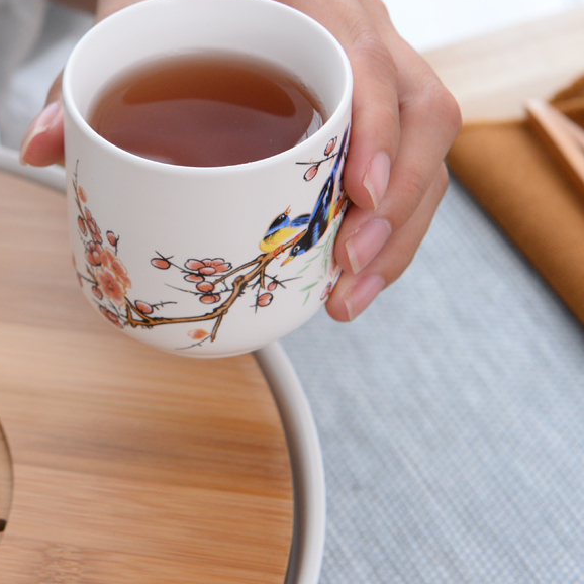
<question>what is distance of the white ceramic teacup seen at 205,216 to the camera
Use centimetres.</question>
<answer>31.9 centimetres</answer>
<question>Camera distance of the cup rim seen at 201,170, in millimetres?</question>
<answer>311 millimetres</answer>
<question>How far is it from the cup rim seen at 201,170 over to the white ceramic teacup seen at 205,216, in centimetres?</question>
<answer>1.3 centimetres</answer>
